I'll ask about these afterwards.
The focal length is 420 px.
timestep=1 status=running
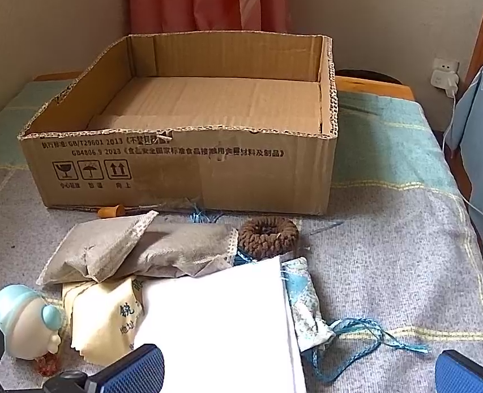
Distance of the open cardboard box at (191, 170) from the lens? 12.4 in
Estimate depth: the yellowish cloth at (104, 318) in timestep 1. 9.4 in
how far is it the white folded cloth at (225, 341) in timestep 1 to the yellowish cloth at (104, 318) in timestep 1 3.0 in
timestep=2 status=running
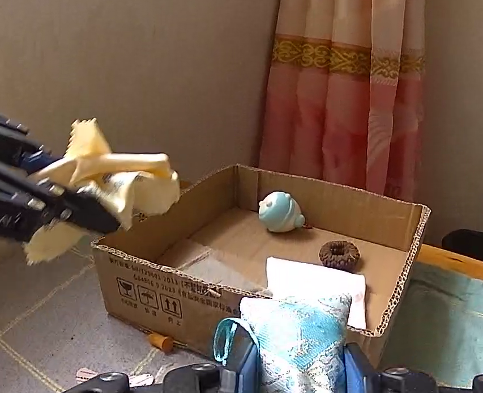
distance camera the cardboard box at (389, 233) 18.6 in
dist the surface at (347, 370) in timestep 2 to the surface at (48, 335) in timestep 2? 13.0 in
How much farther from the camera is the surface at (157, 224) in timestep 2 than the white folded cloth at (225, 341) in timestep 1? 7.6 in
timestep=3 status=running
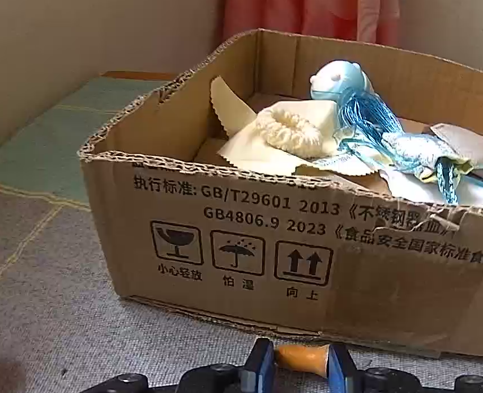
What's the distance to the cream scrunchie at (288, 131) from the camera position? 9.6 in
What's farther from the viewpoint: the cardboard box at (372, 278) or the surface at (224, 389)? The cardboard box at (372, 278)
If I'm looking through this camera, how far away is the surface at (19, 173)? 11.2 in
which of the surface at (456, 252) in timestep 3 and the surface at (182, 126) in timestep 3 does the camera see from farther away The surface at (182, 126) in timestep 3
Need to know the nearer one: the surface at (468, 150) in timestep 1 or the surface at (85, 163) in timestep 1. The surface at (85, 163) in timestep 1
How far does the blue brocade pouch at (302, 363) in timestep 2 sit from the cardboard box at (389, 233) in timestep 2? 15.4 in
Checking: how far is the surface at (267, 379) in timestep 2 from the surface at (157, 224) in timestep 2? 13.0 in
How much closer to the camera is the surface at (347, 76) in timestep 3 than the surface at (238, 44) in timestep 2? 20.8 in
